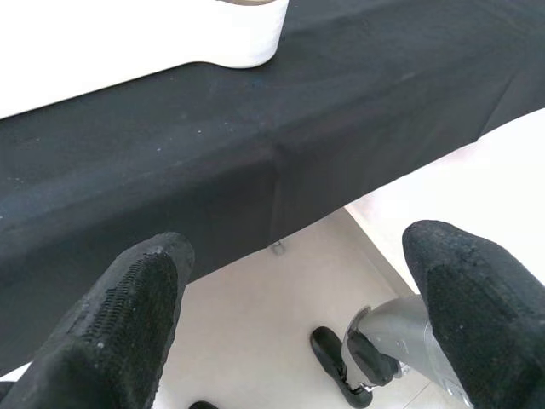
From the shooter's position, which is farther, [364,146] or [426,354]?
[426,354]

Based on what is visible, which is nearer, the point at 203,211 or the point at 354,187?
the point at 203,211

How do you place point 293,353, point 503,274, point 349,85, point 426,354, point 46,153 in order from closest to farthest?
point 503,274
point 46,153
point 349,85
point 426,354
point 293,353

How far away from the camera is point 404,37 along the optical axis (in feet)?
0.95

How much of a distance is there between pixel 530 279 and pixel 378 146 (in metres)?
0.23

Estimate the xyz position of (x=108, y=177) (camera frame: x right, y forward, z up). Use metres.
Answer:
(-0.090, 0.188, 0.014)

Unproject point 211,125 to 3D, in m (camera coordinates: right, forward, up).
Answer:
(-0.039, 0.215, 0.048)

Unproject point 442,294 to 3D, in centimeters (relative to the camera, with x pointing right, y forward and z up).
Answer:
(3.9, 8.0, -2.1)

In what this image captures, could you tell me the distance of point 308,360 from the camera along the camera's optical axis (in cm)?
81.1

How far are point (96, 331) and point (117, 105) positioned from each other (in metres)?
0.18

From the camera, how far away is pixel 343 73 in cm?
25.8

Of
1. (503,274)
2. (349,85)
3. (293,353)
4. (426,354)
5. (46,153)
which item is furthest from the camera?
(293,353)

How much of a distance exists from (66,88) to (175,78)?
0.211 feet

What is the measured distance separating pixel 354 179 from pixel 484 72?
15.7 cm

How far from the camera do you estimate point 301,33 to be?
0.901 feet

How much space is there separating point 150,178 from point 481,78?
0.997ft

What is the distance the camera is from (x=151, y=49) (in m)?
0.22

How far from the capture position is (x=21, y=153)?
0.19m

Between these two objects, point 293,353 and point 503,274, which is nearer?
point 503,274

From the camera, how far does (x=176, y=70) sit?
235 mm

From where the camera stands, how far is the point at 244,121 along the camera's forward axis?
0.22 meters

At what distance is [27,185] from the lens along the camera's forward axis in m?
0.18
